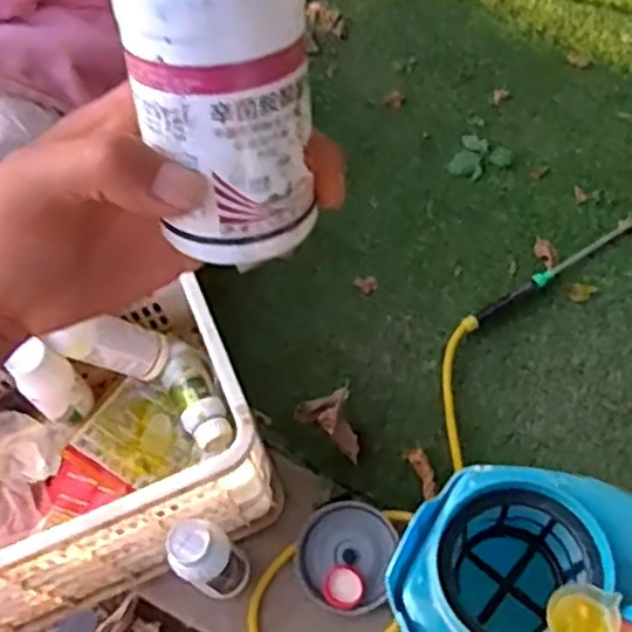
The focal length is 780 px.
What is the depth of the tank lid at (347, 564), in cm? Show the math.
Edge pixels: (347, 500), (347, 615)
Actual size ≈ 14.8 cm
Apparent size = 615 - 500 = 115 px
Depth = focal length × actual size / apparent size = 780 × 14.8 / 115 = 100.4 cm
